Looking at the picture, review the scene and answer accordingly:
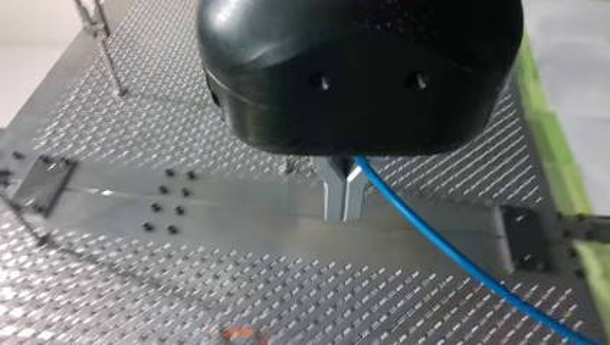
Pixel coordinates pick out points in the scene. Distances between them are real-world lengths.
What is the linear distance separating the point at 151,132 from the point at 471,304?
490 millimetres

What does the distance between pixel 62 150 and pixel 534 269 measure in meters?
0.643

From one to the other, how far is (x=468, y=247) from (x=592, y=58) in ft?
1.803

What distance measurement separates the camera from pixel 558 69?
807 millimetres

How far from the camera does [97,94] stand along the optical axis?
69.6 cm

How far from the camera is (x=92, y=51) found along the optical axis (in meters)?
0.768

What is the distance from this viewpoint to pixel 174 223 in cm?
55.0

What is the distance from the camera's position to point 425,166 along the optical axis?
0.634 meters

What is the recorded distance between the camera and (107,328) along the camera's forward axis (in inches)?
18.22

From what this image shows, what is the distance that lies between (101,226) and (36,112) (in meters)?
0.253

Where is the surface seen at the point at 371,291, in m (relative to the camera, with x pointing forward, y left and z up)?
(0.506, -0.073, -0.126)

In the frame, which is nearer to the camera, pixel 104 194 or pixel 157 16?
pixel 104 194

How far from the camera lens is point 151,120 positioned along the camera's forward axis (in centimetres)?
66.5

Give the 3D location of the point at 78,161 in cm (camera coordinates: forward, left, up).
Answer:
(60.5, 31.7, 2.8)

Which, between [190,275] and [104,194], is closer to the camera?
[190,275]

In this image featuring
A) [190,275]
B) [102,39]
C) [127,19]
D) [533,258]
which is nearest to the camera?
[190,275]

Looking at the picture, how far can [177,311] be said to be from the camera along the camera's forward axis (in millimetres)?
479

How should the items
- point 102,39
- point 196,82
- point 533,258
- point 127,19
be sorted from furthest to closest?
1. point 127,19
2. point 196,82
3. point 102,39
4. point 533,258

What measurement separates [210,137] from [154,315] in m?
0.274

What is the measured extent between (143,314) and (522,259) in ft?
1.473

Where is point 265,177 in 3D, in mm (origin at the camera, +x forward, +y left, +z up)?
(605, 60, 7)

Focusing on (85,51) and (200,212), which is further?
(85,51)

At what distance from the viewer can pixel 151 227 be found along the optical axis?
1.786 ft
